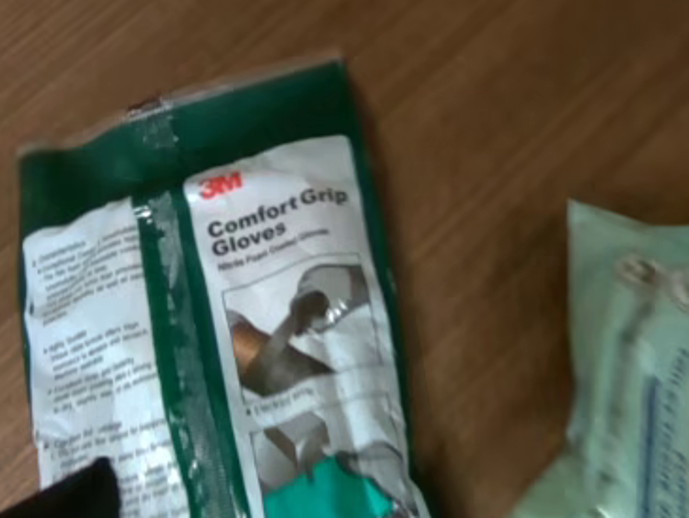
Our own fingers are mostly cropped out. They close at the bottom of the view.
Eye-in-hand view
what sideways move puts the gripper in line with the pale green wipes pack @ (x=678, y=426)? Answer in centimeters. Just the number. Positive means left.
-7.3
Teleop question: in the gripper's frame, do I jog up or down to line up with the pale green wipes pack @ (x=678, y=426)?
down
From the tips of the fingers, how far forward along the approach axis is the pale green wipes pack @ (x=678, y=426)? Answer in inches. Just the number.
2.4
